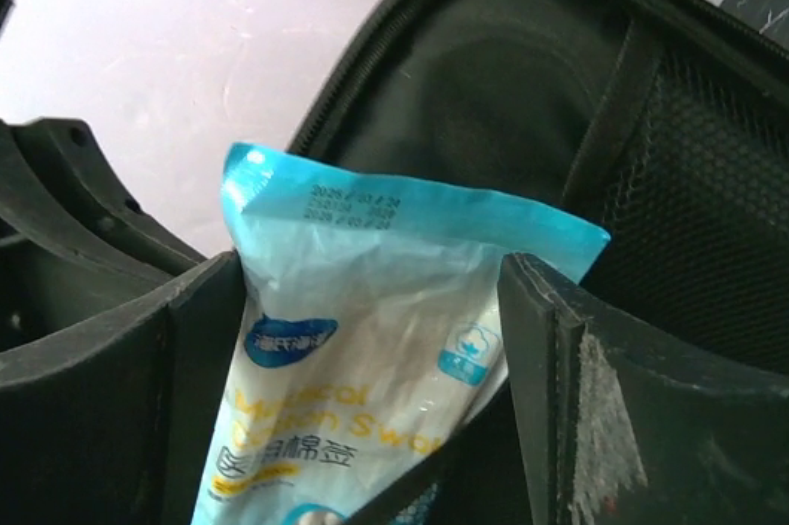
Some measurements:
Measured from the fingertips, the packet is 28 mm away.
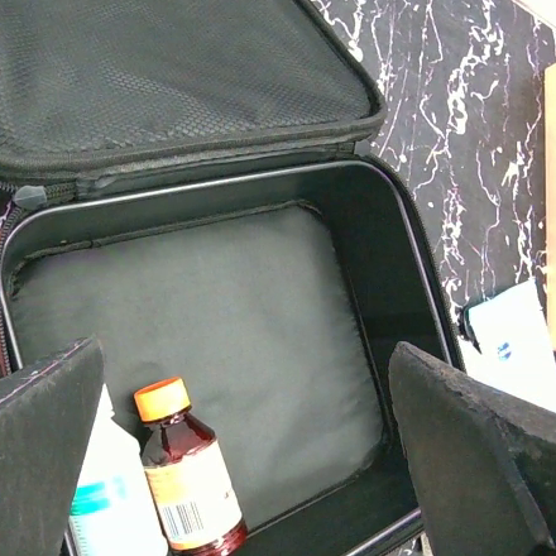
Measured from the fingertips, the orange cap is 139 mm away.
